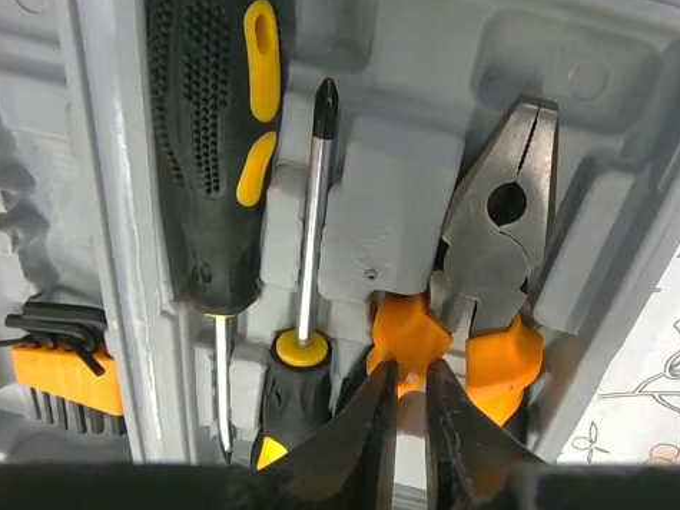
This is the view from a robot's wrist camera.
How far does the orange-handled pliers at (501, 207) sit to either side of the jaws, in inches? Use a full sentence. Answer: To line the gripper up with the orange-handled pliers at (501, 207), it needs to move 0.8 inches right.
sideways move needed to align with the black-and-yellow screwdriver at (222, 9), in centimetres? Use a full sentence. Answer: Taken left-right from the claw, the black-and-yellow screwdriver at (222, 9) is located 3.4 centimetres left.
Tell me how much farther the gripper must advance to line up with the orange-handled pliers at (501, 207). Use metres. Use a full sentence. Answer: In the gripper's forward direction, the gap from the tips to the orange-handled pliers at (501, 207) measures 0.015 metres.
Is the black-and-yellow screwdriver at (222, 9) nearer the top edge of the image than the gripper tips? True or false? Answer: True.
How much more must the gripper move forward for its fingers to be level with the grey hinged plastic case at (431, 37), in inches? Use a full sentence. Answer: The grey hinged plastic case at (431, 37) lies ahead of the gripper tips, along the gripper axis, by 1.5 inches.
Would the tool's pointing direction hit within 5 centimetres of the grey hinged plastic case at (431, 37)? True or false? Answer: False
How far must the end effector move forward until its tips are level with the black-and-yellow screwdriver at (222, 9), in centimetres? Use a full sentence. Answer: The axial distance from the jaws to the black-and-yellow screwdriver at (222, 9) is 2.2 centimetres.
